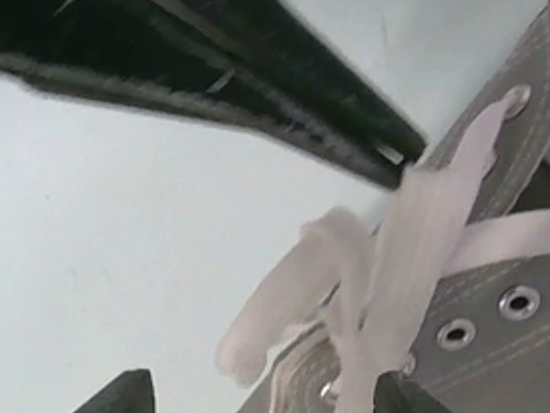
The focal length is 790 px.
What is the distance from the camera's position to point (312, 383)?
0.196m

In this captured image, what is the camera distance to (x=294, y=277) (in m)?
0.160

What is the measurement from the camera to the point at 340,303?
0.165 meters

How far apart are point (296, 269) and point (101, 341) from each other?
0.206m

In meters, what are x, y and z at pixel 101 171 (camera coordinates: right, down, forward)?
(-0.077, -0.015, 0.351)

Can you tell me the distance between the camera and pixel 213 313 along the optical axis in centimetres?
30.6

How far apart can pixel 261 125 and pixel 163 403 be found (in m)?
0.221

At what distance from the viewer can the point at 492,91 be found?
0.202 meters

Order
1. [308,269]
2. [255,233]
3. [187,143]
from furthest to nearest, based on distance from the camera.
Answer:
[187,143] > [255,233] > [308,269]

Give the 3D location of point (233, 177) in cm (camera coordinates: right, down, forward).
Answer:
(-1.6, -1.1, 30.6)

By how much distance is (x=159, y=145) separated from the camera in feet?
1.085

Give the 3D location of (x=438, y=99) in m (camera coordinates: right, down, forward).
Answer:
(0.053, -0.034, 0.259)

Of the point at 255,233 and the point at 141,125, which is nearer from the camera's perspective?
the point at 255,233

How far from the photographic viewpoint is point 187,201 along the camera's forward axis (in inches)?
12.56

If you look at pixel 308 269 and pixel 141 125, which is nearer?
pixel 308 269

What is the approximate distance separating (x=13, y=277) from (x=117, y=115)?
0.103m

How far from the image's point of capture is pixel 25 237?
0.380 metres

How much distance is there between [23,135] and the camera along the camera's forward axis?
0.386m

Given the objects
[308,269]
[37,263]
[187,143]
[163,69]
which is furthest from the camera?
[37,263]

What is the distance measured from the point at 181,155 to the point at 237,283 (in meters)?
0.060

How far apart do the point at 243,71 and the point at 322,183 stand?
16.6 cm

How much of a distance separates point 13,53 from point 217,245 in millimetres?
210
